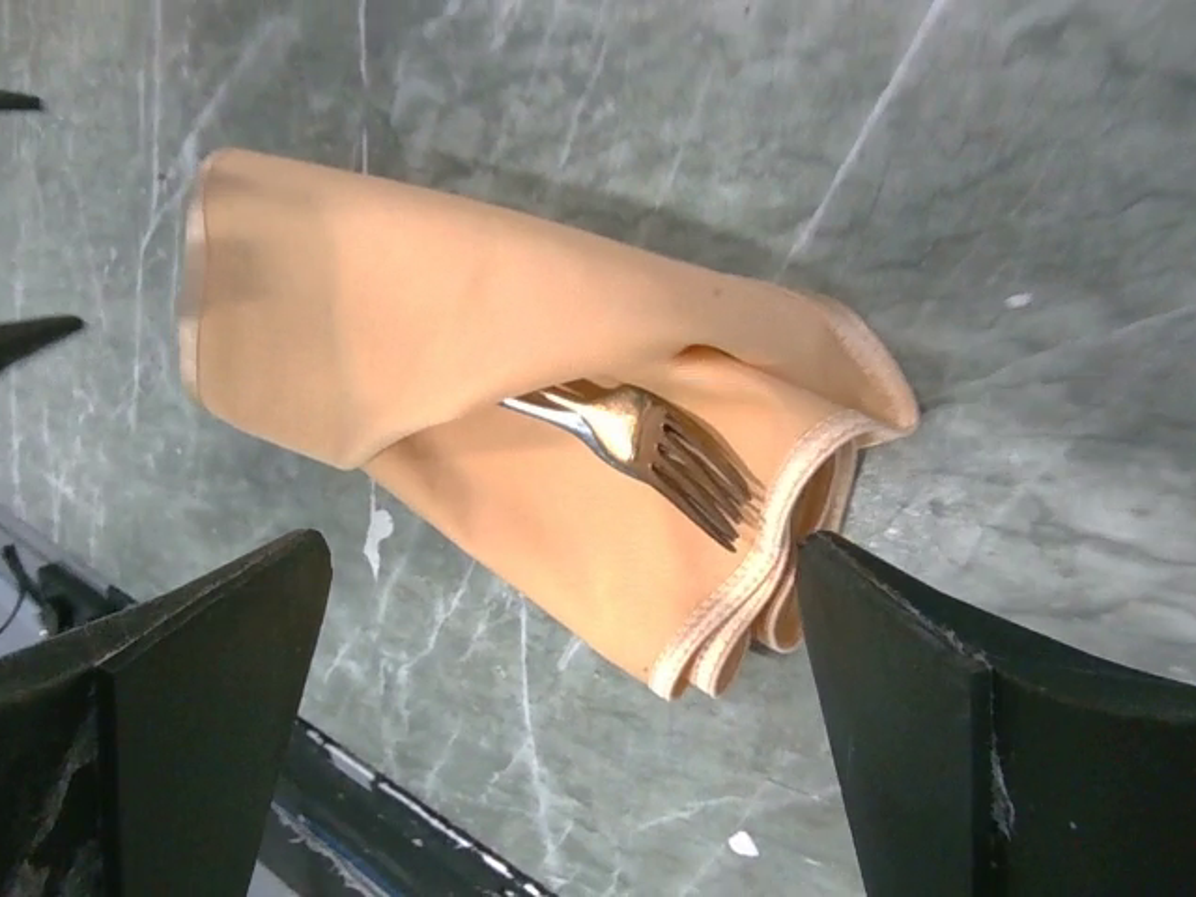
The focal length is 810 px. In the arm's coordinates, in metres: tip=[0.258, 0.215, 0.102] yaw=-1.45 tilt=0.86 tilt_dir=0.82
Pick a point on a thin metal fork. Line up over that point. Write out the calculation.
Thin metal fork: at (645, 438)
Where the gripper would land: (719, 471)
Error right in the picture ≈ -0.019 m
Error up in the picture ≈ 0.006 m
Picture right, in the arm's axes = (cos(yaw), sin(yaw)) = (cos(-1.45), sin(-1.45)) = (0.121, -0.993)
Picture up, in the arm's axes = (-sin(yaw), cos(yaw)) = (0.993, 0.121)
Move = error right × picture right + error up × picture up = -0.019 × (0.121, -0.993) + 0.006 × (0.993, 0.121) = (0.004, 0.020) m
Goal = tip + move = (0.258, 0.215) + (0.004, 0.020) = (0.262, 0.235) m
Length of the move = √(0.004² + 0.020²) = 0.02040 m
Lined up already (within 0.02 m)? 0.02040 ≥ 0.02, so no
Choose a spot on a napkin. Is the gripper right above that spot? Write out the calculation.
Napkin: at (387, 303)
Where the gripper would land: (719, 471)
Error right in the picture ≈ -0.115 m
Error up in the picture ≈ 0.035 m
Picture right, in the arm's axes = (cos(yaw), sin(yaw)) = (cos(-1.45), sin(-1.45)) = (0.121, -0.993)
Picture up, in the arm's axes = (-sin(yaw), cos(yaw)) = (0.993, 0.121)
Move = error right × picture right + error up × picture up = -0.115 × (0.121, -0.993) + 0.035 × (0.993, 0.121) = (0.021, 0.118) m
Goal = tip + move = (0.258, 0.215) + (0.021, 0.118) = (0.279, 0.333) m
Length of the move = √(0.021² + 0.118²) = 0.120 m
Lined up (within 0.02 m)? 0.120 ≥ 0.02, so no
